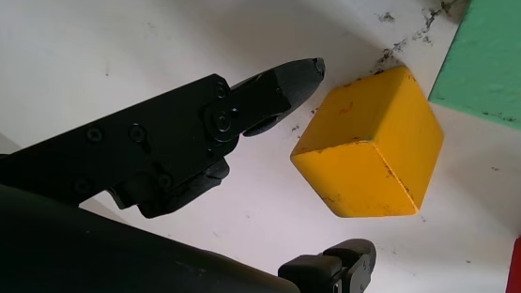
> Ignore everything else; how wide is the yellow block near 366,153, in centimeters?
roughly 6.8 cm
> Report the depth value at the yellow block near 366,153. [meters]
roughly 0.149 m
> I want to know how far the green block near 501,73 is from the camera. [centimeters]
roughly 10.4 cm
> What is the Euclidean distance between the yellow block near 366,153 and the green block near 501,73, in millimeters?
roughly 56 mm
